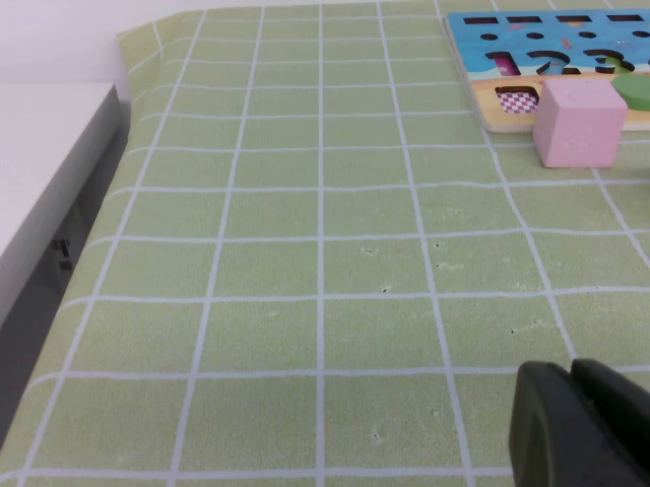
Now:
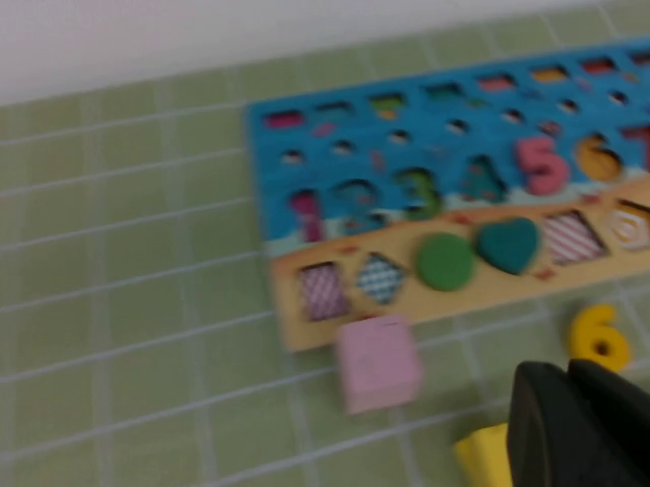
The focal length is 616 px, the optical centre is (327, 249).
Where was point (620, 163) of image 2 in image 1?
out of view
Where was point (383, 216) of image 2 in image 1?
[576, 69]
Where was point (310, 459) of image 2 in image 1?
[509, 187]
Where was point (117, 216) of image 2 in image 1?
[337, 57]
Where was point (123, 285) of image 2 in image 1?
[341, 88]
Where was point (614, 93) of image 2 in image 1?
out of view
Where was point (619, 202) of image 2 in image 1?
out of view
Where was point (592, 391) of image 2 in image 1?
on the gripper
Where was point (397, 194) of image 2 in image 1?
[587, 59]
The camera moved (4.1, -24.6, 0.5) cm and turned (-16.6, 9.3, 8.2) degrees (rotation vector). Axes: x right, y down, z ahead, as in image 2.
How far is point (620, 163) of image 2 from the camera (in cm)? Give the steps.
Same point in image 1: out of view, so can't triangulate
Estimated depth ~ 42.0 cm
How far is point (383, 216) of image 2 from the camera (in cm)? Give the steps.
Same point in image 1: (576, 69)
Lens distortion: small
Corrected for the turn = (576, 69) rotated by (16.6, -9.3, -8.2) degrees = (449, -165)
Parallax in y = -165 - 216 = -381 px
Pixels from centre = -165 - 249 = -414 px
Depth = (focal length * move down - pixels from centre * move ahead) / parallax = (616 * (-24.6) - (-414) * 0.5) / (-381) = (-15153.6 - (-207)) / (-381) = -14946.6 / (-381) = 39.2 cm
